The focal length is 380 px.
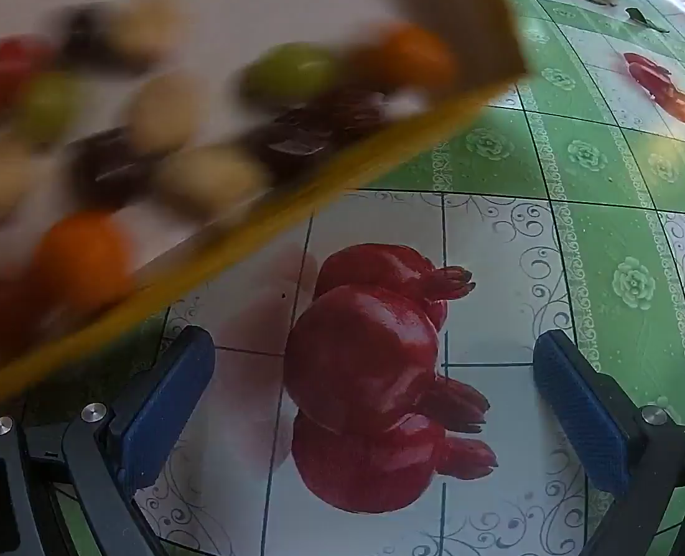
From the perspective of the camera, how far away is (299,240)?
0.454ft

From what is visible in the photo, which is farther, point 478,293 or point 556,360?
point 478,293

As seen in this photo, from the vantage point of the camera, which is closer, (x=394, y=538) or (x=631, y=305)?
(x=394, y=538)

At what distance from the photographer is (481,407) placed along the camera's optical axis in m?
0.106

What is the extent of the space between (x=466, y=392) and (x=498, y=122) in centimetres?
12.8

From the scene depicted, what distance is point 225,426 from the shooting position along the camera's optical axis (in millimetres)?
108

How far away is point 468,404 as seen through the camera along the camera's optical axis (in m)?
0.107

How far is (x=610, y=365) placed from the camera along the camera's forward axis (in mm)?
106

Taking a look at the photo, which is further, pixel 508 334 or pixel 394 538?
pixel 508 334

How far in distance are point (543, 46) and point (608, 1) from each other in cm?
22.6

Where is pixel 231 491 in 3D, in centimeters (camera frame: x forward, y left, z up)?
(9.8, 3.4, -6.4)

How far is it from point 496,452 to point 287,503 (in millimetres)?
62

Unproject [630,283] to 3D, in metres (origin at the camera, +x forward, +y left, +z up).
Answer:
(0.119, -0.111, -0.006)

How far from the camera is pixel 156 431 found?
0.079m

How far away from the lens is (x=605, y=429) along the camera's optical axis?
0.064m

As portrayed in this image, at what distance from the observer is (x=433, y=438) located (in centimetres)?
10.3

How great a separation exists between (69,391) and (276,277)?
3.71 inches

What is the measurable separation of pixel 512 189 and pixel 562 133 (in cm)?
5.4

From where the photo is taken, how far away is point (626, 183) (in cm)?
14.2

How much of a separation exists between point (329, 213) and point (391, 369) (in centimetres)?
6.3

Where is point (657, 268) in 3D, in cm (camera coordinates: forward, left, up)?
(12.0, -13.0, -0.1)
